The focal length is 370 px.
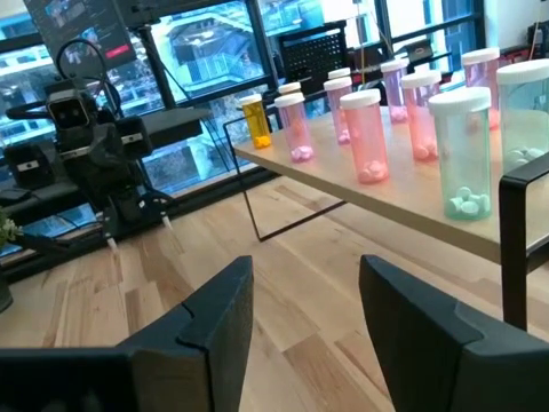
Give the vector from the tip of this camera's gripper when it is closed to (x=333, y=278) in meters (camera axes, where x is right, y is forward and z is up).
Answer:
(0.056, 0.315, -0.065)

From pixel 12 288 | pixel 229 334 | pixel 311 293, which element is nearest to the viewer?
pixel 229 334

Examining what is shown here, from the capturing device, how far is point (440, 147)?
0.188 meters

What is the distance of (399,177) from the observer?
0.260 meters

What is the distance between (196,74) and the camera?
2321 mm

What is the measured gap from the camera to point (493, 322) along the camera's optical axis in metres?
0.065

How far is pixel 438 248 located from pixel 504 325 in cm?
39.0

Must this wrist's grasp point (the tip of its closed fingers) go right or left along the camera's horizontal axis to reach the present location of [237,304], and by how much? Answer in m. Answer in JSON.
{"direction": "left", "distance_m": 0.019}

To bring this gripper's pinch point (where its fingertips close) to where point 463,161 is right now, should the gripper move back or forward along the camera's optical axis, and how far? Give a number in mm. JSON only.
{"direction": "forward", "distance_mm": 75}

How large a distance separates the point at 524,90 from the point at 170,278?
1.515 feet

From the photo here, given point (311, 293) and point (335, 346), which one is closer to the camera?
point (335, 346)

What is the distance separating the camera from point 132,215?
71.0 cm

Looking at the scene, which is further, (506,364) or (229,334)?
(229,334)

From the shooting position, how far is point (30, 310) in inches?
21.26

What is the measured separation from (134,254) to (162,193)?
0.568 feet

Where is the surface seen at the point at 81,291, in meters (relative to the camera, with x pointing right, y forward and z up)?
(-0.290, 0.555, -0.128)

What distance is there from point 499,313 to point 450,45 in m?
2.897

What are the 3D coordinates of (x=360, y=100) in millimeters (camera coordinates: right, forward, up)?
(55, 236, 68)

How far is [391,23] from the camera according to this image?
2.510m

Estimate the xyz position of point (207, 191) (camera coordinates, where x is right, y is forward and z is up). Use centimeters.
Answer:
(-14.5, 80.5, 3.1)

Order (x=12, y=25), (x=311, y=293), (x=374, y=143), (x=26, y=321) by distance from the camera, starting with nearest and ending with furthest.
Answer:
1. (x=374, y=143)
2. (x=311, y=293)
3. (x=26, y=321)
4. (x=12, y=25)

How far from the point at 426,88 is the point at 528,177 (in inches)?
5.08

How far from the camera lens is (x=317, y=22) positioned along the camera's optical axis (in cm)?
235.0

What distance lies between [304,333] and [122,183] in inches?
19.71

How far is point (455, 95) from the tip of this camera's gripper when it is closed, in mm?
126

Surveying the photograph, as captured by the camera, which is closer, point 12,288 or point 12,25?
point 12,288

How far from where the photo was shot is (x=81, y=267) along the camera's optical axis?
63.5 cm
